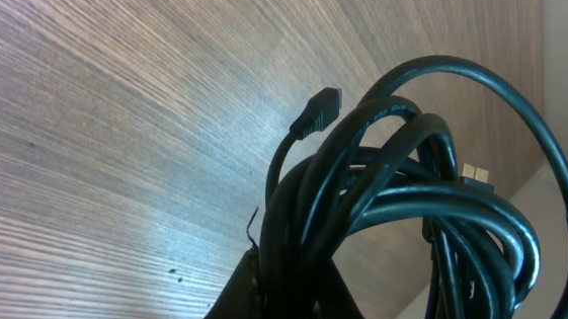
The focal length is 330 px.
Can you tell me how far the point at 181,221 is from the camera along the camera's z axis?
1.010ft

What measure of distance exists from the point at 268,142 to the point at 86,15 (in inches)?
6.76

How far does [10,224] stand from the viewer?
0.231 metres

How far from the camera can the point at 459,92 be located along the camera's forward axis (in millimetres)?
431

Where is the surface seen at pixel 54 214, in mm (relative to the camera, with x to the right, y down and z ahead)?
(-170, 40, 243)

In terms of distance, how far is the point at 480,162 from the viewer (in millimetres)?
584

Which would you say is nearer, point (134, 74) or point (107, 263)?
point (134, 74)

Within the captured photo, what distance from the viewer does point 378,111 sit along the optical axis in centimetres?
9.8

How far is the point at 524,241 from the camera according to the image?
0.108 meters

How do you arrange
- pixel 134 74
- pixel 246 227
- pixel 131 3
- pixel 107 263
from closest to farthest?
pixel 131 3, pixel 134 74, pixel 107 263, pixel 246 227

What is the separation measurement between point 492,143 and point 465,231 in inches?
21.77

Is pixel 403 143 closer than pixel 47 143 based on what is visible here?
Yes

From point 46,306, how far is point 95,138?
16.7 cm

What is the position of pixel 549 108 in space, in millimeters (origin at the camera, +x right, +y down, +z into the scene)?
(488, -93, 591)

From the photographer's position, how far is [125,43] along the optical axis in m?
0.206

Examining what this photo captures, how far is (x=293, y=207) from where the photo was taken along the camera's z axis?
0.298 ft

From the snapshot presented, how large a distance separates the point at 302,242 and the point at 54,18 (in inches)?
7.63

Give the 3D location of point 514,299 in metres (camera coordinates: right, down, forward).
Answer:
(0.083, 0.050, 0.117)

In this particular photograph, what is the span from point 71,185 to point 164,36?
0.417 ft

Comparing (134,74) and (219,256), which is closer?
(134,74)

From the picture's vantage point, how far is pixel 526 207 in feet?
2.547

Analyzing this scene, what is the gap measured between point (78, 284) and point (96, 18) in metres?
0.224

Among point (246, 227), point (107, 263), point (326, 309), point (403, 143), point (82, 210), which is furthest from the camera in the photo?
point (246, 227)
